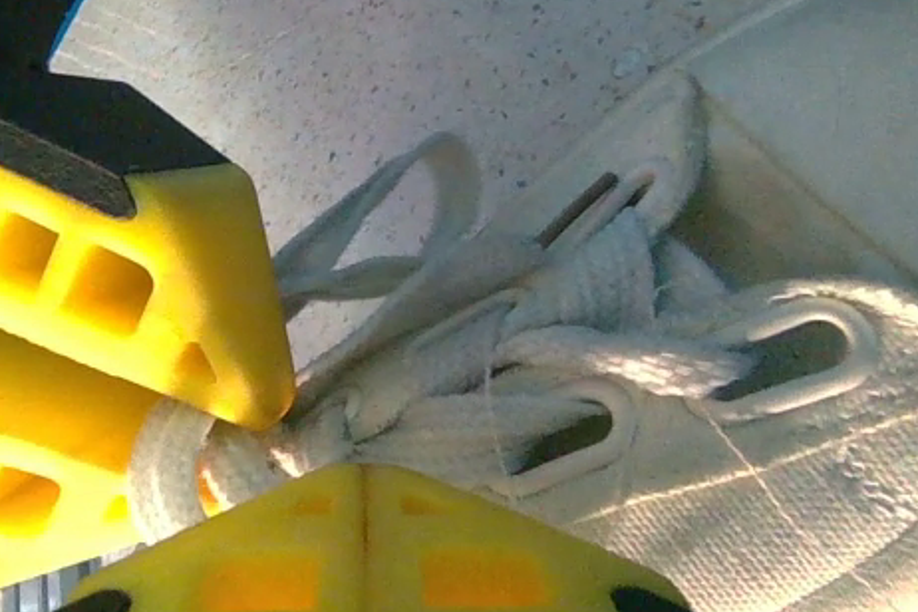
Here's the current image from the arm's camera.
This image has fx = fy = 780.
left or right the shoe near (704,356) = Right
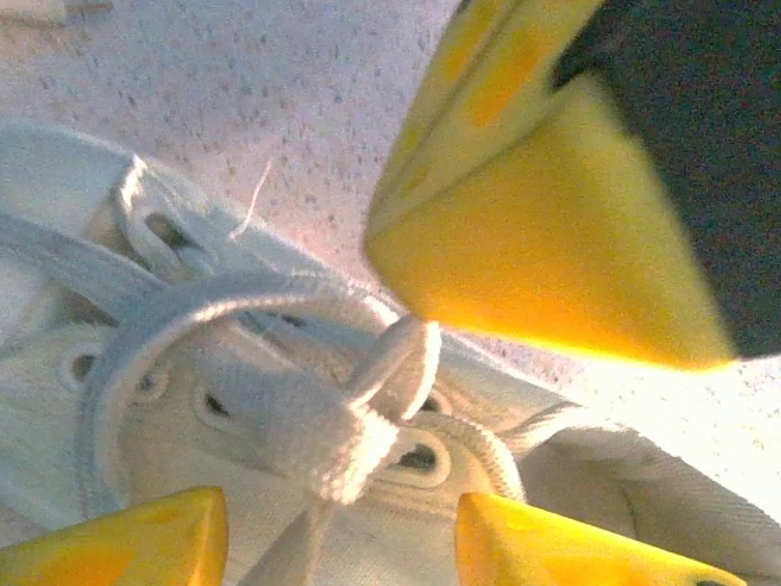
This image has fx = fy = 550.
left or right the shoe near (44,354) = Left
